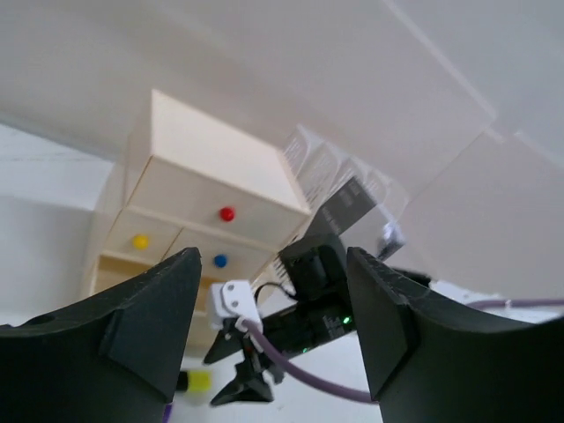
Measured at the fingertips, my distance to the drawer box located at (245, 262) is 36.8cm.
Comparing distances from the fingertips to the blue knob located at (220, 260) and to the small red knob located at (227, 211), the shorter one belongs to the small red knob.
